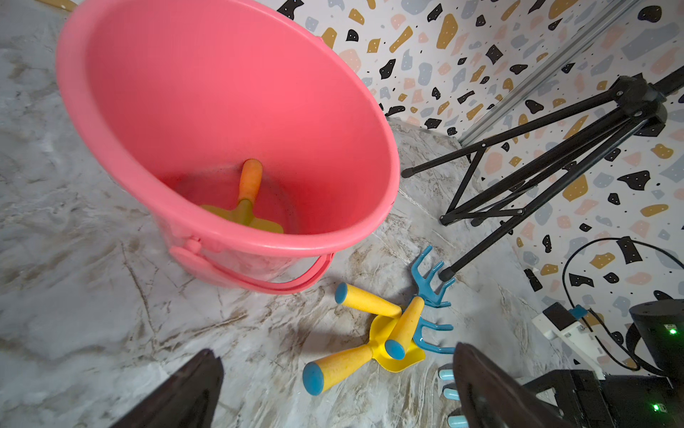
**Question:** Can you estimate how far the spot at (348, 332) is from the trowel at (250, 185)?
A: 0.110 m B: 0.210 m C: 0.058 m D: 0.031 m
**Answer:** B

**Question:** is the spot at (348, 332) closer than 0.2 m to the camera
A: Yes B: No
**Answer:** B

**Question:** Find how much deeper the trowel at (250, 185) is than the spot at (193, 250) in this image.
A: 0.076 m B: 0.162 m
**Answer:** B

